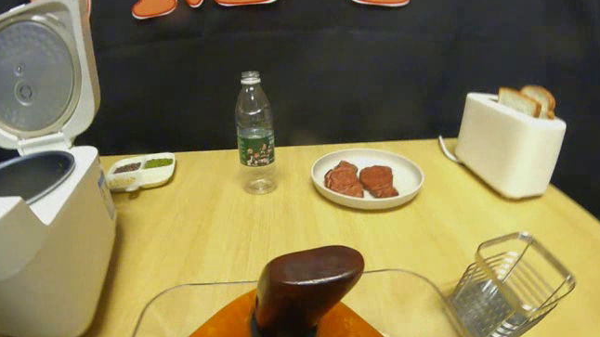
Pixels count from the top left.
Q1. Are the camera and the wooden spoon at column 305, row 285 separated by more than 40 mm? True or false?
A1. true

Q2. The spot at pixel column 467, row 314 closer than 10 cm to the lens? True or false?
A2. false

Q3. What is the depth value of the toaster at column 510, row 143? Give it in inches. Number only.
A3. 16.1

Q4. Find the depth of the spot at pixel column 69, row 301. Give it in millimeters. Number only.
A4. 187

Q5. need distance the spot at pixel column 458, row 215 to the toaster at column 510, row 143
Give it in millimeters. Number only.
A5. 165

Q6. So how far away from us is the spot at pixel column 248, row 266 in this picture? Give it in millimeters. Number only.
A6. 346

